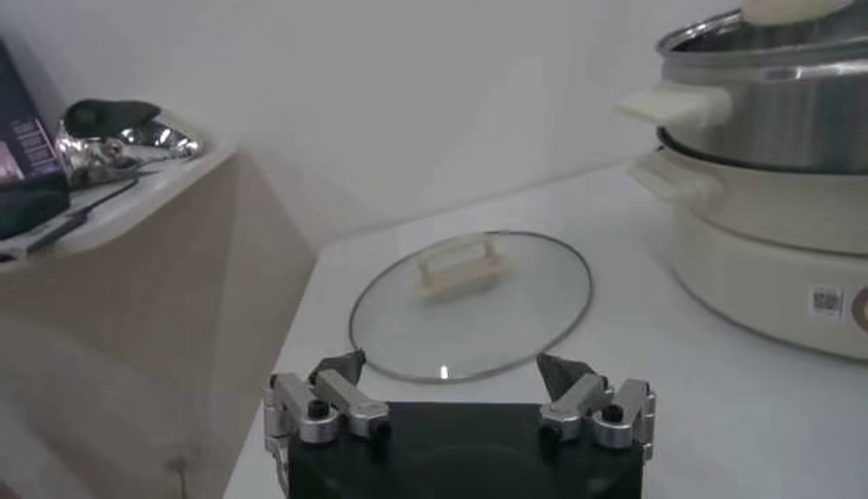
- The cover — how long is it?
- 10.8 inches.
